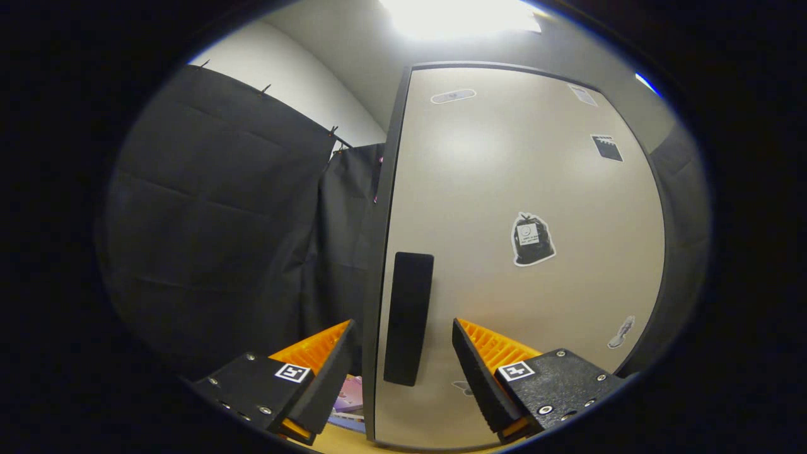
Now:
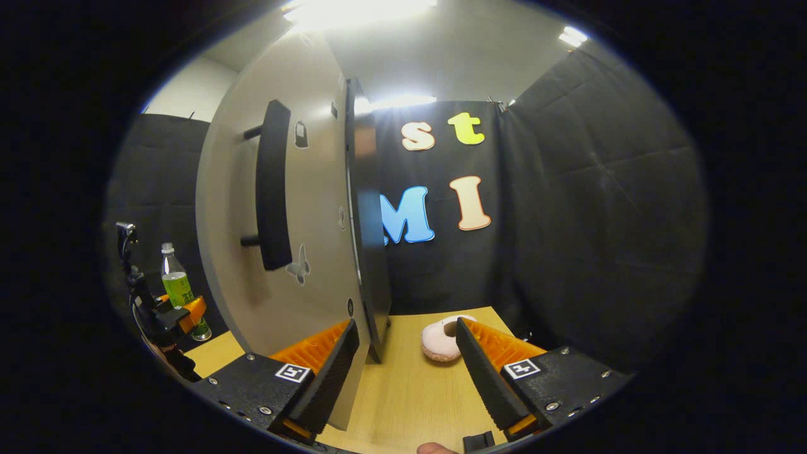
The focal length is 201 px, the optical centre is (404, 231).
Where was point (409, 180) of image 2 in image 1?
hidden
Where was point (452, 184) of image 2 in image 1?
hidden
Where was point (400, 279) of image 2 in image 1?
hidden
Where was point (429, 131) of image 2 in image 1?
hidden
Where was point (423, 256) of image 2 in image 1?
hidden
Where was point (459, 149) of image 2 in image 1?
hidden
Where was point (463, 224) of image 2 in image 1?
hidden
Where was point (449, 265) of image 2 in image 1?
hidden
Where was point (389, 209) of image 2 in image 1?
hidden
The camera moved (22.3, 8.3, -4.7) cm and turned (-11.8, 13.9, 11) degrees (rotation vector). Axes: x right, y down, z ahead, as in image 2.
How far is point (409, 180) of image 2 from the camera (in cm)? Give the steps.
Match in image 1: hidden, so can't triangulate
Depth by eye: about 98.8 cm
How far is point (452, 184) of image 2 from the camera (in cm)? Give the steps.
Match in image 1: hidden, so can't triangulate
Depth by eye: about 97.1 cm
